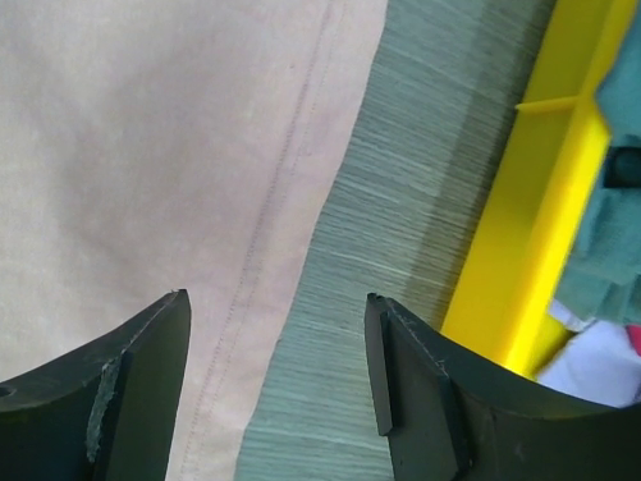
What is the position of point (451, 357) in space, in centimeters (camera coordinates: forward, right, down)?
(9.7, 2.5, 2.2)

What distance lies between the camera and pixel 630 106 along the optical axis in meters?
0.194

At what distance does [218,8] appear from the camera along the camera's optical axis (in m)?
0.201

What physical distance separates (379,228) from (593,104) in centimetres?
10.1

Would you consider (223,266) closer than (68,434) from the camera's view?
No

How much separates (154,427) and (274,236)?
125 mm

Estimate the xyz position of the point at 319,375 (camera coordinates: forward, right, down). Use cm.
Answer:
(24.2, -0.1, 6.5)

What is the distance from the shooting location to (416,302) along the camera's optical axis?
0.258 m

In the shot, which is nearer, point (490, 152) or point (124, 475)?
point (124, 475)

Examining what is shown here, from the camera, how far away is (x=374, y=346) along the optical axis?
0.482ft

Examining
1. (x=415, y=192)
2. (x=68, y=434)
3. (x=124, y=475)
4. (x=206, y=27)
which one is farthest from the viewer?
(x=415, y=192)

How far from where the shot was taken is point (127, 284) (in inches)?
7.92

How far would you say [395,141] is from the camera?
0.241m

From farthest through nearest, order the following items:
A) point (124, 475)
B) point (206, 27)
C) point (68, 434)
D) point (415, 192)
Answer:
1. point (415, 192)
2. point (206, 27)
3. point (124, 475)
4. point (68, 434)

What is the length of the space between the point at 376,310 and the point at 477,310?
0.114m

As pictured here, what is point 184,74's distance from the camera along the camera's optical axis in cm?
20.0

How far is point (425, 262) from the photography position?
0.841 feet

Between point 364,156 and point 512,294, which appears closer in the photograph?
point 512,294

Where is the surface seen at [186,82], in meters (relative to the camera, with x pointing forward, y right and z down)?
(0.200, -0.054, -0.064)

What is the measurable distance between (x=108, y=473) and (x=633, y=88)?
0.210m

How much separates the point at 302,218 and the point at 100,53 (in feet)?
0.348

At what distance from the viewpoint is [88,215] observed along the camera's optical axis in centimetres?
19.2

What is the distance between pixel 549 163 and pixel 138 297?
0.186m
